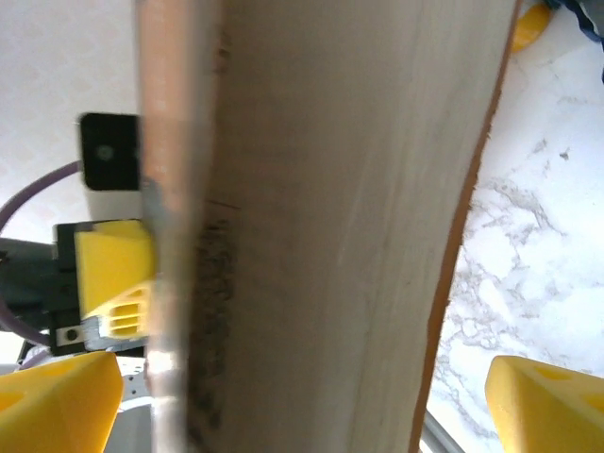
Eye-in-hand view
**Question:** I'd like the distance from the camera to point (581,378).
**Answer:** 0.076 metres.

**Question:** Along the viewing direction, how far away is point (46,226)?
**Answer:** 0.622 metres.

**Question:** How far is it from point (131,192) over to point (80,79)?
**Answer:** 0.538 metres.

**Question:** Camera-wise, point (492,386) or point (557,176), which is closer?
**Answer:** Point (492,386).

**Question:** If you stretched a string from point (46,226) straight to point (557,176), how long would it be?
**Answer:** 0.716 metres.

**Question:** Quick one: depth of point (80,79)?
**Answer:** 0.615 metres.

